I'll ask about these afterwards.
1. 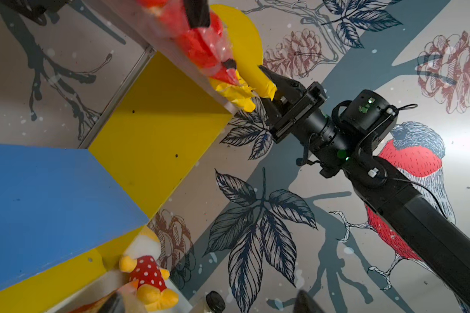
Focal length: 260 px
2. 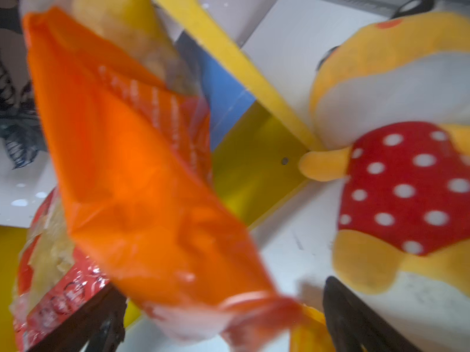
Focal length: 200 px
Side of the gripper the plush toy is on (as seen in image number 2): right
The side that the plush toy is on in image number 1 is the left.
